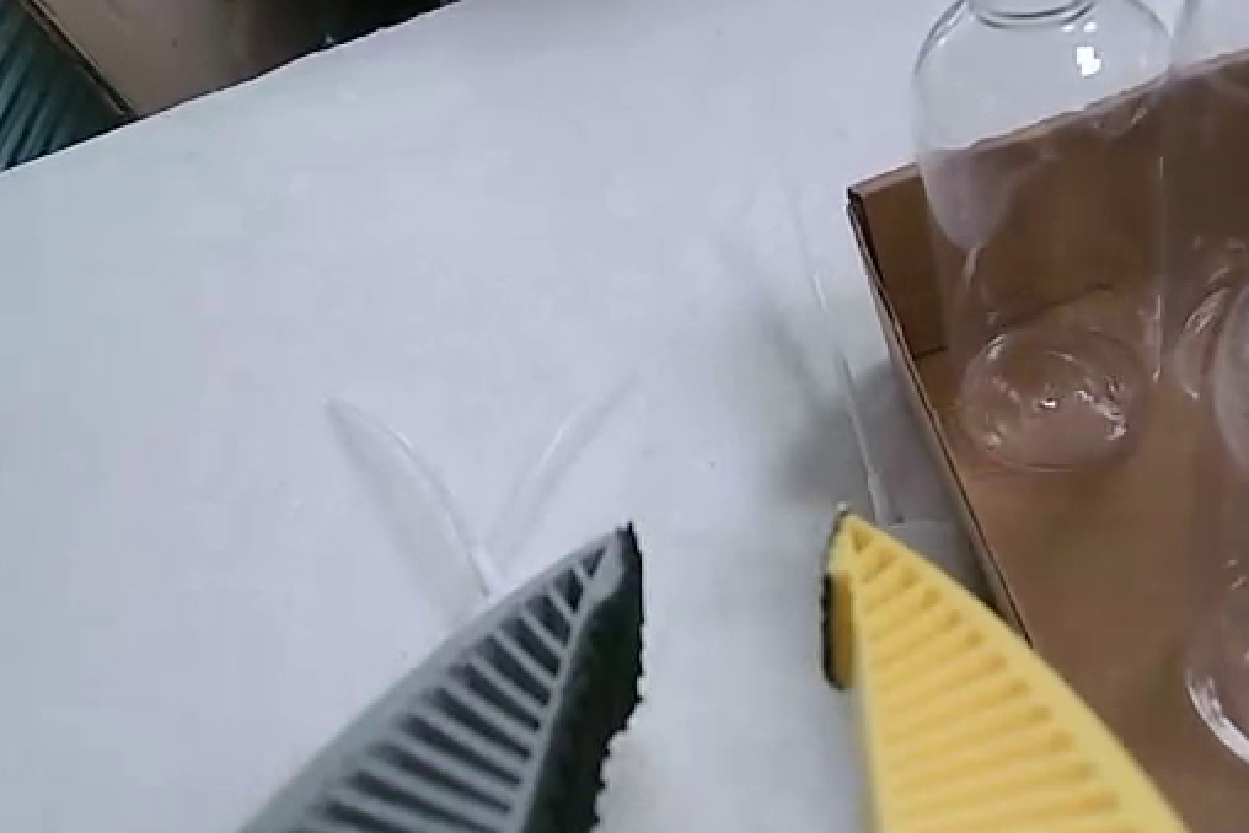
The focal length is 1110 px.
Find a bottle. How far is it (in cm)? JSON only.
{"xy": [1046, 212], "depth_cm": 18.9}
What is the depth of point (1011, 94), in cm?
17.1
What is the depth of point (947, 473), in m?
0.195
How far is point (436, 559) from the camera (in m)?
0.260
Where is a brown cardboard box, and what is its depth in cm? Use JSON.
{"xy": [1090, 563], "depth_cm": 21.4}
